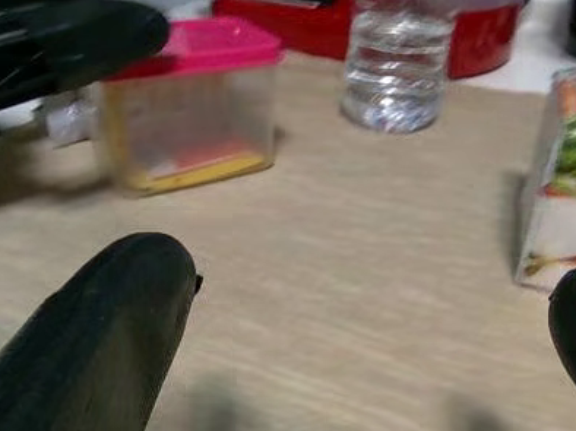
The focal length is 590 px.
From this photo, how wide is the pink-lidded container in centimeters? Roughly is fine. Write numbers in words.
Eight centimetres
I need the actual distance from the pink-lidded container located at [187, 123] to the red coffee machine located at [301, 3], not the on-screen one. (Unit: centimeters) Roughly is fine. Write numbers in words.
Twenty-four centimetres
